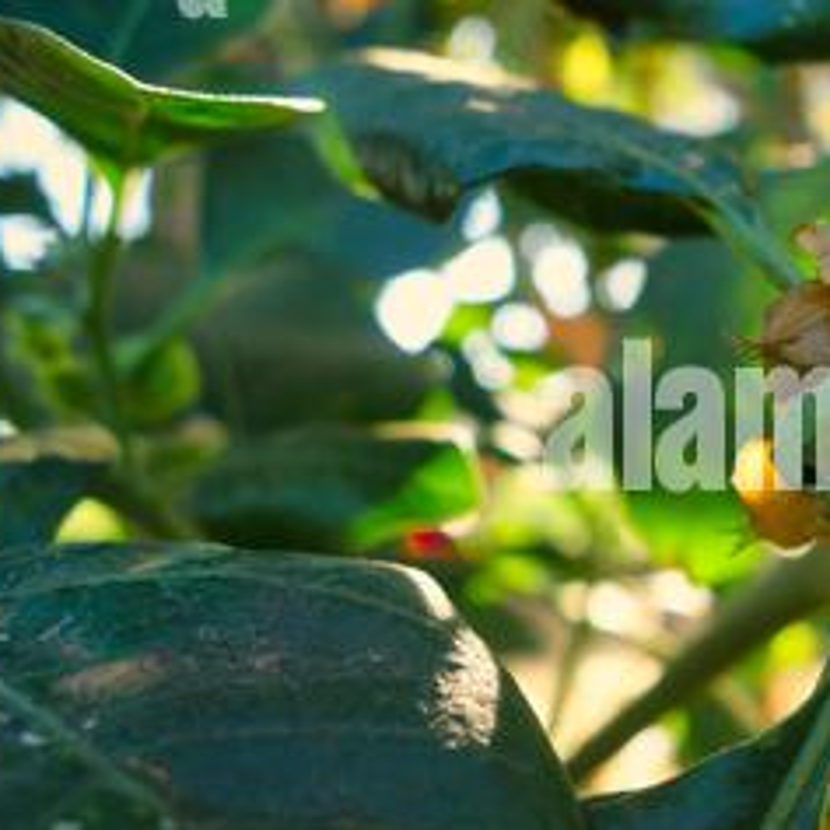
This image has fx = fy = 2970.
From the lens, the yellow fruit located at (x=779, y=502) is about 0.18 m away.
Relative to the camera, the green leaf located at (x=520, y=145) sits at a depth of 0.21 m.
